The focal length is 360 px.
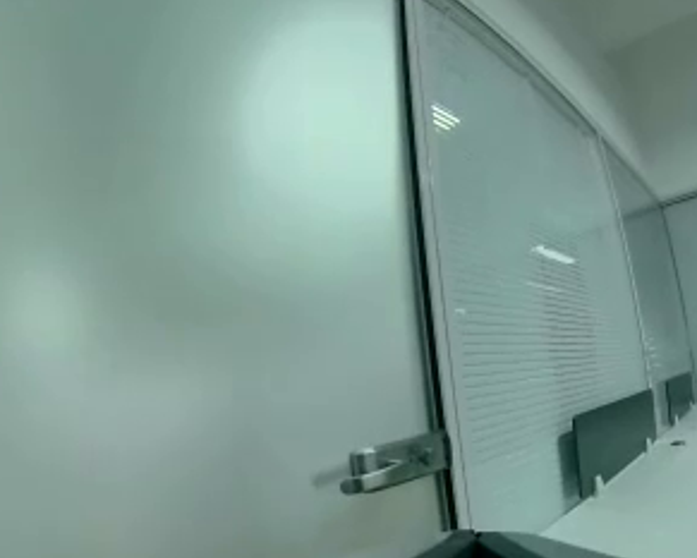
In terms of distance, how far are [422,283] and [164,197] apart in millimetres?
428

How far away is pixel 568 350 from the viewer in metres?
0.84

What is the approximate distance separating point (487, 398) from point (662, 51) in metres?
3.51

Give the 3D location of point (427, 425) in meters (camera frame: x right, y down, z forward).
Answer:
(0.126, 0.247, 0.568)

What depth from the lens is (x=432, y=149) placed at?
764 millimetres

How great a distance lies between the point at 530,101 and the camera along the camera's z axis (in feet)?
3.87

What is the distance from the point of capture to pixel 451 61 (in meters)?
0.96

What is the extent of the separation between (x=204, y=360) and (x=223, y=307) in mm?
71

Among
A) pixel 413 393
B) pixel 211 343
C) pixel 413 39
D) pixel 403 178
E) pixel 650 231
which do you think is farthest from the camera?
pixel 650 231

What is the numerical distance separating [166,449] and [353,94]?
0.67m

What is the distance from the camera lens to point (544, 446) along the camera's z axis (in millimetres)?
680

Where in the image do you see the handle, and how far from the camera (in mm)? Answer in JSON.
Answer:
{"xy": [394, 461], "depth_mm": 501}

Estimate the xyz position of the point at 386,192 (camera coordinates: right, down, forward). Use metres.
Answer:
(0.067, -0.161, 0.685)

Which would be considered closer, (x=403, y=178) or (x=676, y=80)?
(x=403, y=178)

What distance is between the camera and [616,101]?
2149 mm

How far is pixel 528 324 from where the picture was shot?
77.8 centimetres

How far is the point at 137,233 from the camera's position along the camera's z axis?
458 mm

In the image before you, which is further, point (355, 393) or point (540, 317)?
point (540, 317)
